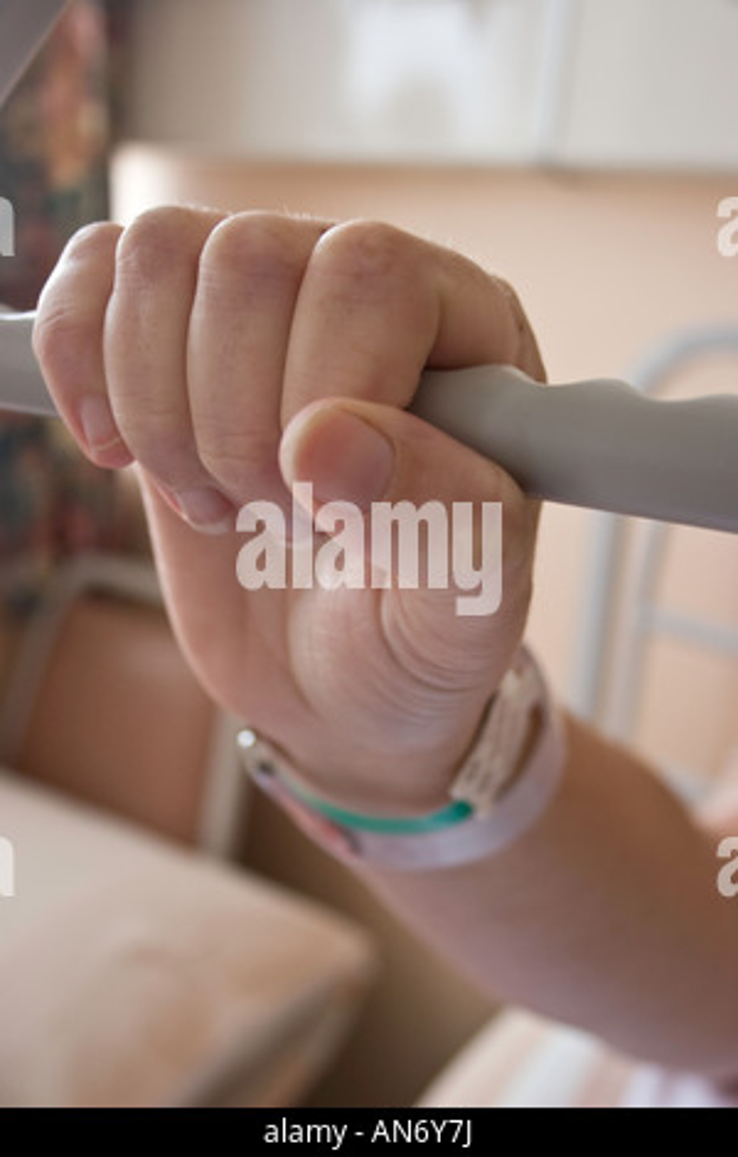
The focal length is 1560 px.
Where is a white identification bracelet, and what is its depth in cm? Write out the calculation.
Location: (473, 788)
Endpoints: (301, 825), (564, 754)
Size in pixels = √((564 - 301)² + (825 - 754)²) = 272 px
Real size ≈ 6.0 cm
Depth = focal length × real size / size in pixels = 1560 × 6.0 / 272 = 34.4 cm
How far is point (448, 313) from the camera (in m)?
0.23
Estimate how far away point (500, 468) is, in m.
0.21
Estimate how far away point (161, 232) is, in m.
0.23
